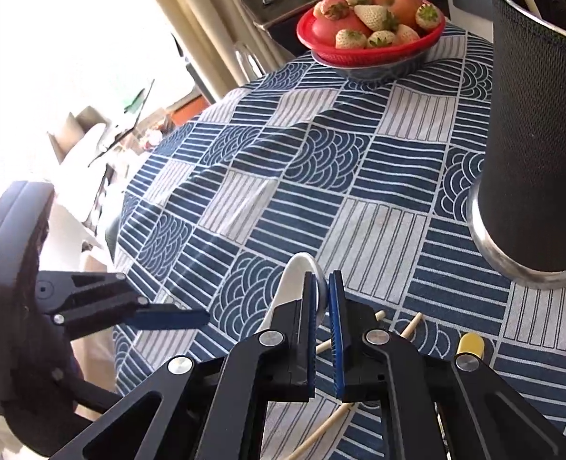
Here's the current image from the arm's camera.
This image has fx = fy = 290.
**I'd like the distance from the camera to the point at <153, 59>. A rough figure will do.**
193 cm.

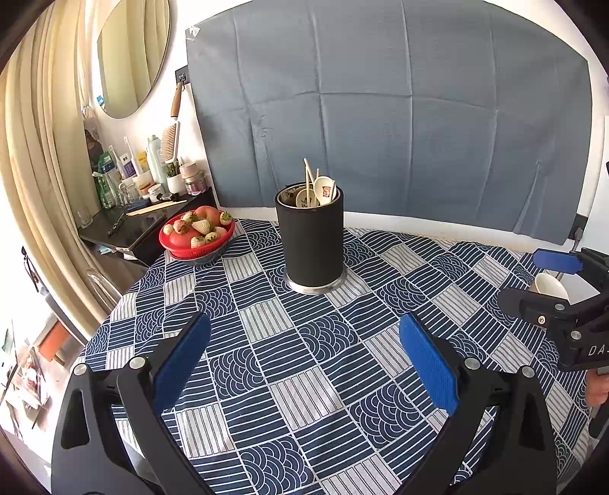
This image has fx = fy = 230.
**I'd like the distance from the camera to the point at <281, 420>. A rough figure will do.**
23 cm.

